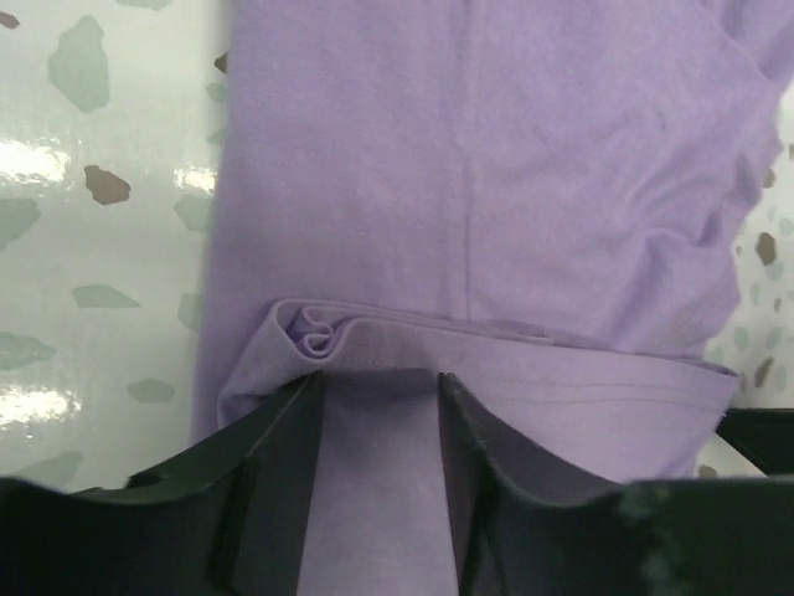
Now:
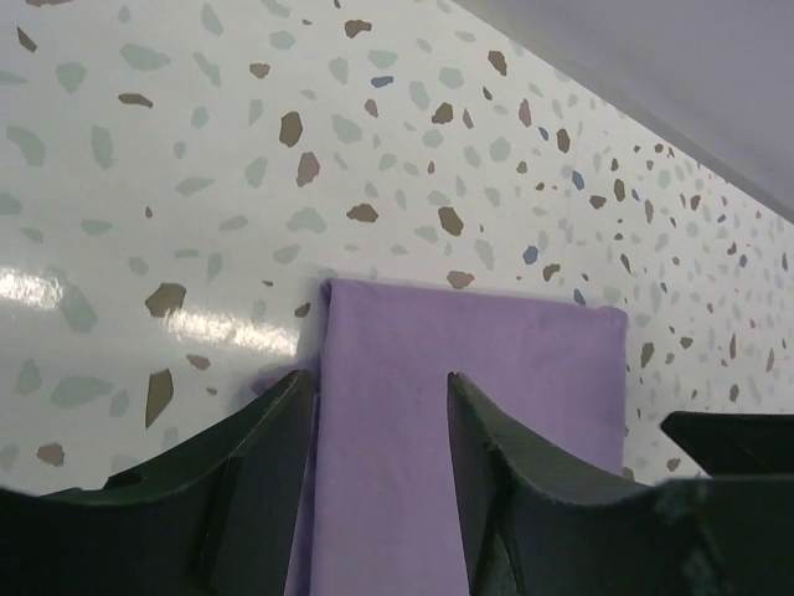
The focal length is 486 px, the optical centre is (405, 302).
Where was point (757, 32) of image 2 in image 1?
out of view
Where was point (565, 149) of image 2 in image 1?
out of view
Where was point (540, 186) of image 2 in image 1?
out of view
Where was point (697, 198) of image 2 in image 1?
out of view
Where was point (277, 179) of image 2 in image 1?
out of view
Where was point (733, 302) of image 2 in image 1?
out of view
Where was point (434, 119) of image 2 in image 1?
out of view
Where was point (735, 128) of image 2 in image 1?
out of view
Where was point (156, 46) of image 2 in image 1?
out of view
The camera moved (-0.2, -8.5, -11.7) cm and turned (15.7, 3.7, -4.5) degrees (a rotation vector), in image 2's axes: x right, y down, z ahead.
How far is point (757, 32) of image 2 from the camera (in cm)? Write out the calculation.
Same point in image 1: out of view, so can't triangulate
Depth ≈ 34.1 cm
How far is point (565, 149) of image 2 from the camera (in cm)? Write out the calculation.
Same point in image 1: out of view, so can't triangulate
Depth ≈ 37.1 cm
